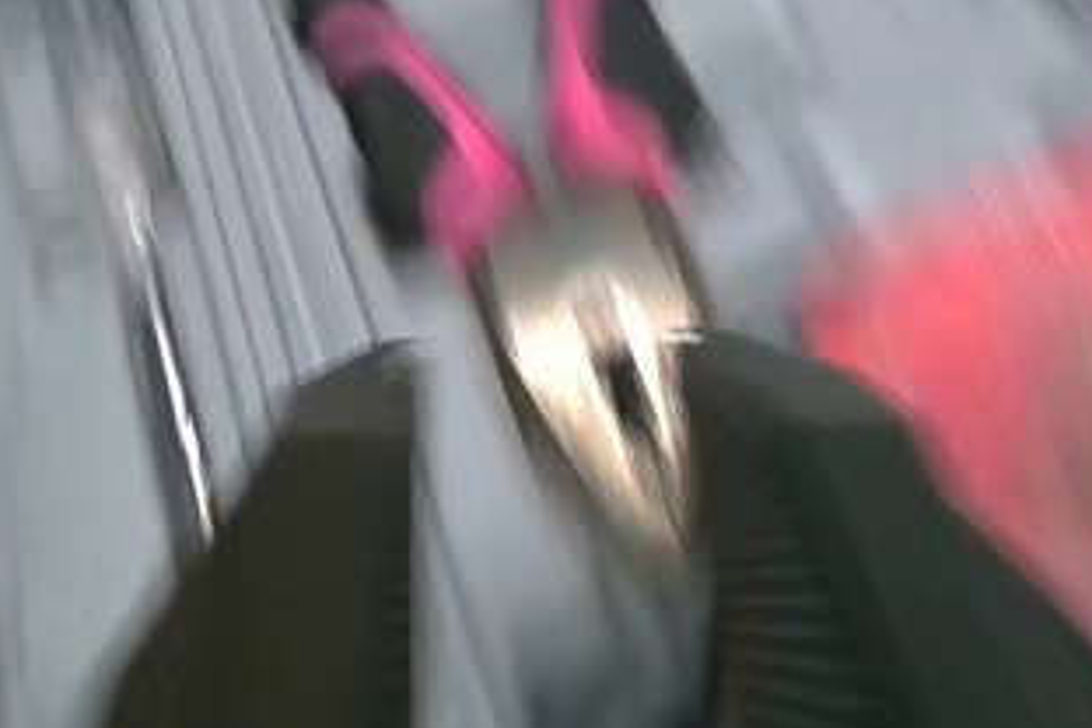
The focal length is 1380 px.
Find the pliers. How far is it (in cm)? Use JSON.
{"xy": [586, 278], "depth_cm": 19.6}
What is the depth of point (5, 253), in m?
0.223
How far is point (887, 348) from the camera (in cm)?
17.7
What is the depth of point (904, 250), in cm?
18.7
